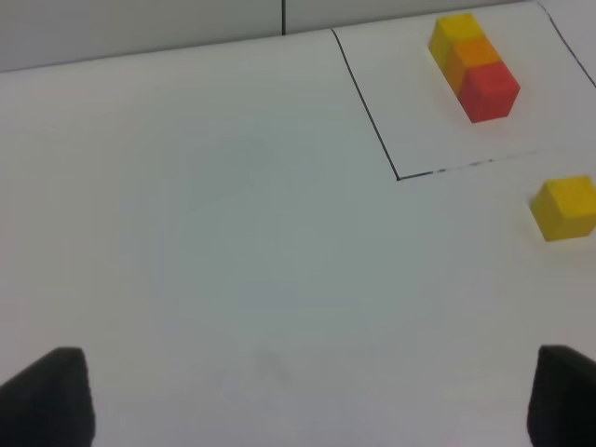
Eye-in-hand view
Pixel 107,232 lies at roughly 50.2 centimeters from the camera.
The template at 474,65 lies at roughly 56.9 centimeters from the camera.
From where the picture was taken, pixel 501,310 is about 45.9 centimeters away.
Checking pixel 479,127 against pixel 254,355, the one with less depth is pixel 254,355.
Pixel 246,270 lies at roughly 47.9 centimeters from the camera.
